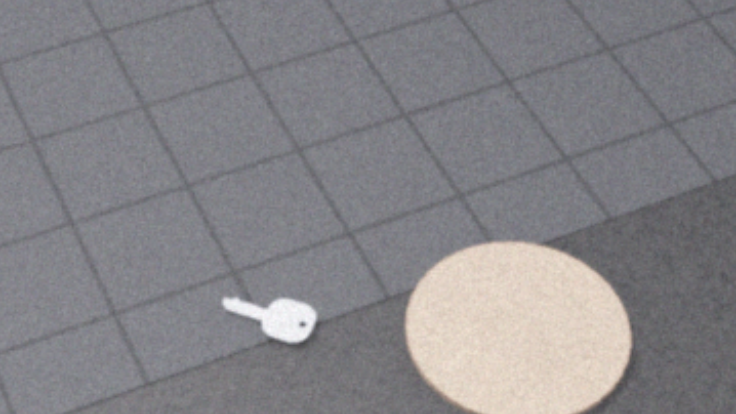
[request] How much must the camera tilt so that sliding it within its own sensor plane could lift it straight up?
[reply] 49 deg
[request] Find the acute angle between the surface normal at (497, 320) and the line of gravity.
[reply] 0 deg
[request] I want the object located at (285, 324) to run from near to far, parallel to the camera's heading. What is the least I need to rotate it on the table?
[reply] 73 deg
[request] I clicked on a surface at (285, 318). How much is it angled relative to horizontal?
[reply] 0 deg
